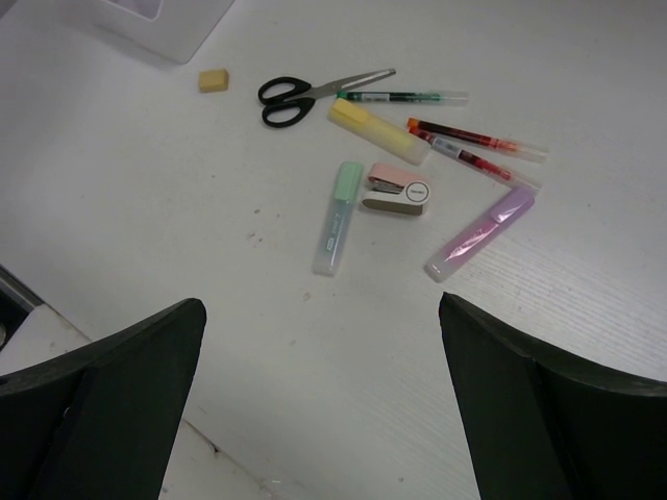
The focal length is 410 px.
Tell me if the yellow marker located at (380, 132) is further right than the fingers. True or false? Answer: True
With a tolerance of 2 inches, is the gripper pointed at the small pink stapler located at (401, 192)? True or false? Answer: False
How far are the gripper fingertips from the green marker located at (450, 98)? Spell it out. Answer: Fourteen inches
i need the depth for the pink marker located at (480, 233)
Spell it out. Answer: Fifteen inches
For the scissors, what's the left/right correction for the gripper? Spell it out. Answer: Left: one inch
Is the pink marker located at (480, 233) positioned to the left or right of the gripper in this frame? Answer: Right
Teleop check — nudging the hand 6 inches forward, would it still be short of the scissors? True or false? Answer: True
